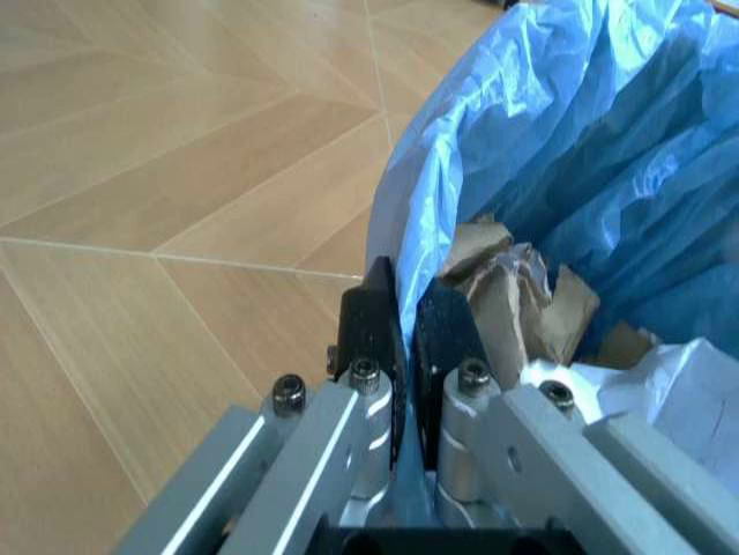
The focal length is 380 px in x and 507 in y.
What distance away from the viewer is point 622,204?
0.629ft

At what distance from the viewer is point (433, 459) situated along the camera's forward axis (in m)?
0.10

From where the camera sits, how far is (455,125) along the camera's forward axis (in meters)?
0.13

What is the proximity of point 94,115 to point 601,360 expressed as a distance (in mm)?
779

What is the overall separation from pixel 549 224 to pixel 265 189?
524 millimetres

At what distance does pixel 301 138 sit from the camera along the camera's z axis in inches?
29.29

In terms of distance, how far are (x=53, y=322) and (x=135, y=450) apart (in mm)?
169

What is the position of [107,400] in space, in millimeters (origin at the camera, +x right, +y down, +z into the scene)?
(-296, 104, 421)

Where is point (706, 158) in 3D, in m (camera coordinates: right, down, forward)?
(0.158, -0.042, 0.172)

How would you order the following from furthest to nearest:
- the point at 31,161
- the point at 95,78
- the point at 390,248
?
1. the point at 95,78
2. the point at 31,161
3. the point at 390,248

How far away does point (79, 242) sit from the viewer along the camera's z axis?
0.51m

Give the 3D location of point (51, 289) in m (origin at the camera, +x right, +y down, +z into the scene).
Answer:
(-0.402, 0.010, 0.469)

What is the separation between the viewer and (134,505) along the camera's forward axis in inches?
14.98

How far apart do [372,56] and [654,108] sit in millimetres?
917

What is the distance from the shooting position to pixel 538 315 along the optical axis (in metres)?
0.20

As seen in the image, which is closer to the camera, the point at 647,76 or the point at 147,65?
the point at 647,76

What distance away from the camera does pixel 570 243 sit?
0.21m

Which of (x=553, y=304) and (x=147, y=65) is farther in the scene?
(x=147, y=65)

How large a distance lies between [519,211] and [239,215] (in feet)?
1.62

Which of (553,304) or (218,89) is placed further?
(218,89)

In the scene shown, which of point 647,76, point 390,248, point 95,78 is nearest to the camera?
point 390,248

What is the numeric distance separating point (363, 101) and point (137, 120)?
1.520ft

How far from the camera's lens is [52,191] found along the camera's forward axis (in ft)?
1.77
